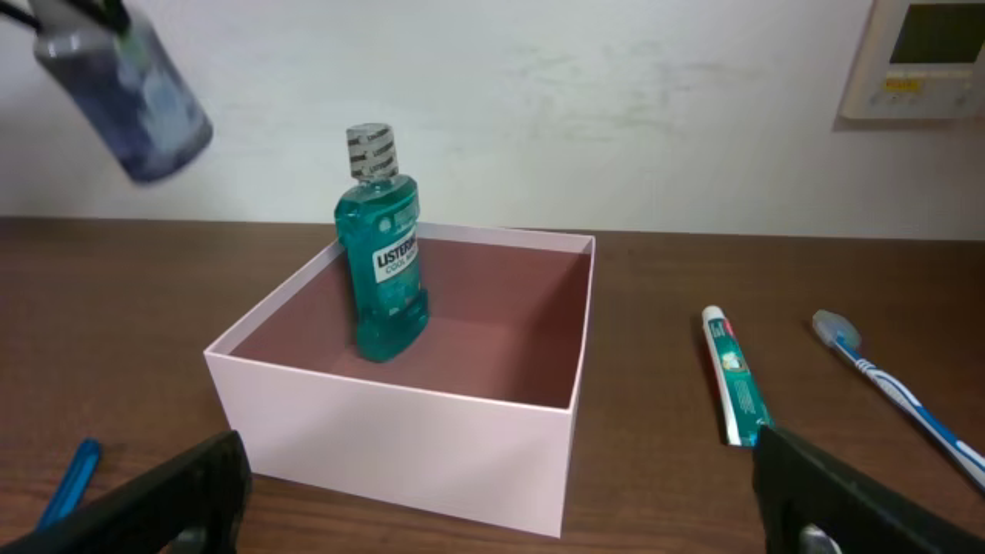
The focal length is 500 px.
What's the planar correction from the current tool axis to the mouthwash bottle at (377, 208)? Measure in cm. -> left by 7.6 cm and down by 2.8 cm
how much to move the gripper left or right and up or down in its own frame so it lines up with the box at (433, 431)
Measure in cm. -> left by 2.7 cm and down by 9.7 cm
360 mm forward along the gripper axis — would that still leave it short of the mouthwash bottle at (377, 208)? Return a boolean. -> false
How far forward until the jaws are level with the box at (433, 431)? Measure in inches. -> 4.6 in
